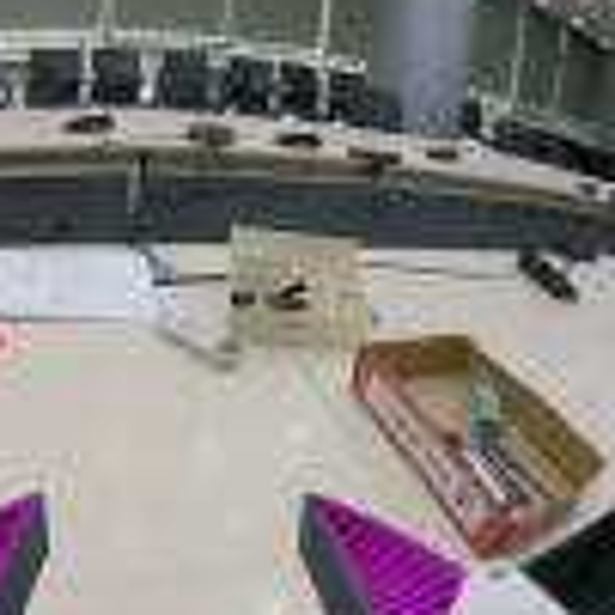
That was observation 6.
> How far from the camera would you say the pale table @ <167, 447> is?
580 mm
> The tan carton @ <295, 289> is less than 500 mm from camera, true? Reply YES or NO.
NO
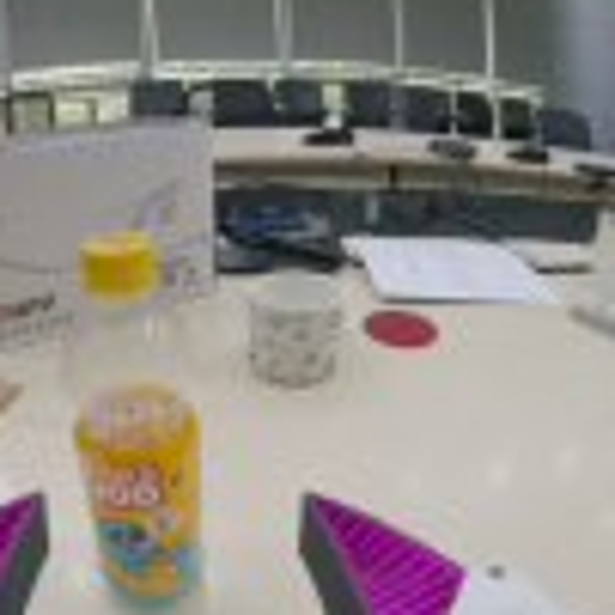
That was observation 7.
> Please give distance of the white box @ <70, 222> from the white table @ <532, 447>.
505 mm
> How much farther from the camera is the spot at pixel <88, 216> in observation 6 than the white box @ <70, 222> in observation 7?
1620 mm
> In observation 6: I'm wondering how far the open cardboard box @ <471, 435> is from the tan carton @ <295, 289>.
333 mm
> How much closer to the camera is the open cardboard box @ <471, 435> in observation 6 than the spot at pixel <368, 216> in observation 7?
1448 mm
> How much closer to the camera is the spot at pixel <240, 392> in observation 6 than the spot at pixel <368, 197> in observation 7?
1426 mm
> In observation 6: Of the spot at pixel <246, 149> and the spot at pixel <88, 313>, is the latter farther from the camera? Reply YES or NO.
NO
